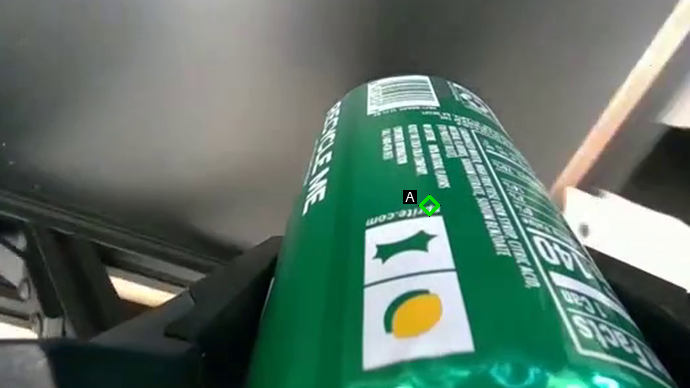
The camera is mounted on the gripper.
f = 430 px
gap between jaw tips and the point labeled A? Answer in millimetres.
44 millimetres
